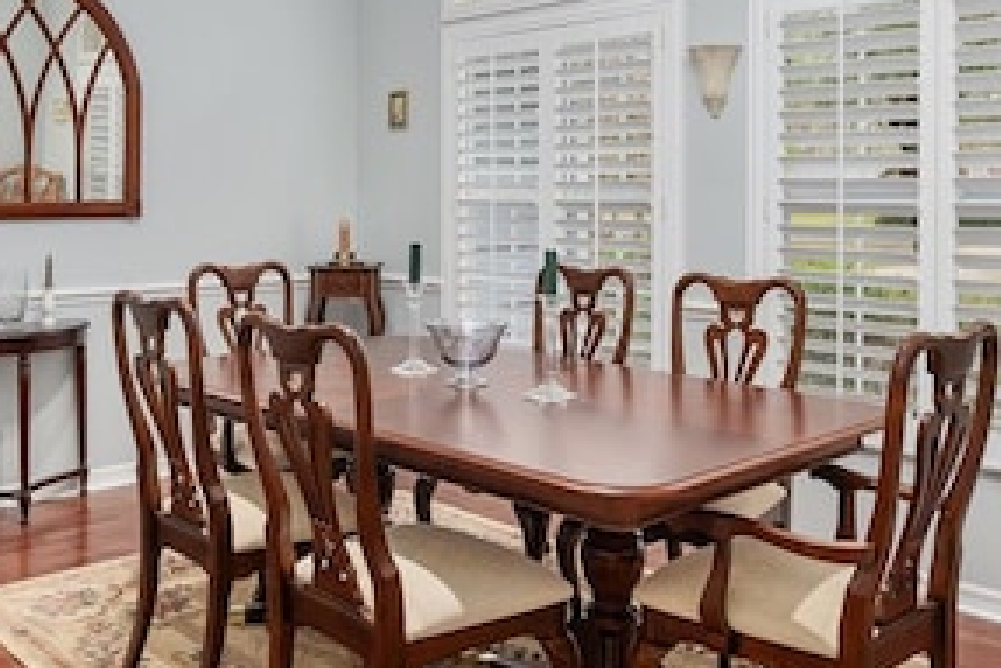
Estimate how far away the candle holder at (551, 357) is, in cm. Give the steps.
Opposite edges: (558, 296), (548, 405)
Actual span: about 27.6 cm
Span in pixels = sqrt((558 - 548)^2 + (405 - 296)^2) = 109 px
Focal length: about 1130 px
Depth = focal length * actual span / span in pixels = 1130 * 27.6 / 109 = 286.1 cm
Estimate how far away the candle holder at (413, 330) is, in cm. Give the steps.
Opposite edges: (421, 282), (409, 379)
Actual span: about 28.1 cm
Span in pixels = sqrt((421 - 409)^2 + (379 - 282)^2) = 98 px
Depth = focal length * actual span / span in pixels = 1130 * 28.1 / 98 = 324.0 cm
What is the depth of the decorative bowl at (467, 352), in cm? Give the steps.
Opposite edges: (425, 328), (508, 328)
Actual span: about 21.2 cm
Span in pixels = 508 - 425 = 83 px
Depth = focal length * actual span / span in pixels = 1130 * 21.2 / 83 = 288.6 cm
